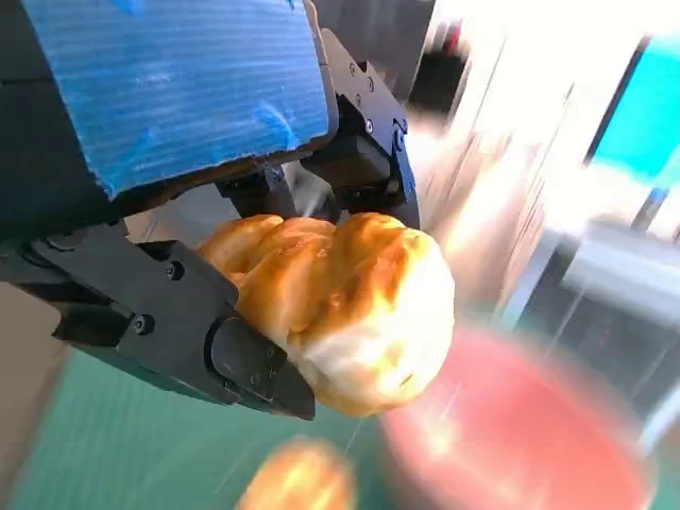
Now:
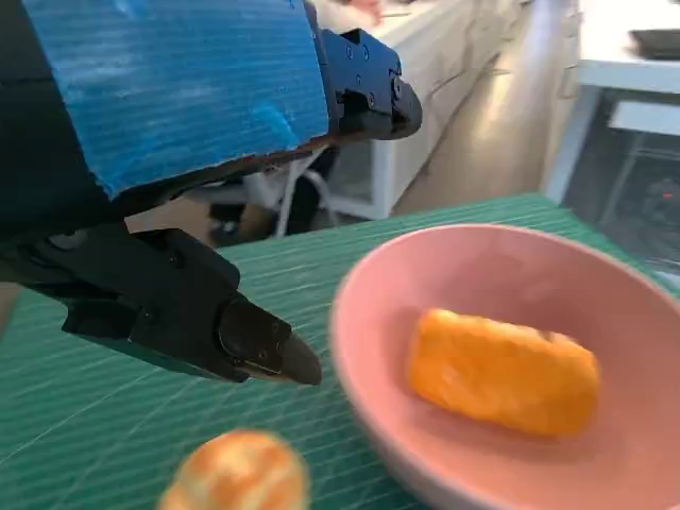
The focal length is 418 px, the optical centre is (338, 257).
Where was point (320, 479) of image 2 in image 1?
out of view
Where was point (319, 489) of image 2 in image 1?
out of view
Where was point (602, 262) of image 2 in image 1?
[564, 387]
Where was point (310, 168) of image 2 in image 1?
hidden
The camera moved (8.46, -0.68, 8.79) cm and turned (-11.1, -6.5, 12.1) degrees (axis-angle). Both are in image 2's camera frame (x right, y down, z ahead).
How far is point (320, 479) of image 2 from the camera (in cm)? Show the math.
Same point in image 1: out of view, so can't triangulate
Depth ≈ 24.8 cm
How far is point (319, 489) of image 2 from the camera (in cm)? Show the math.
Same point in image 1: out of view, so can't triangulate
Depth ≈ 24.4 cm
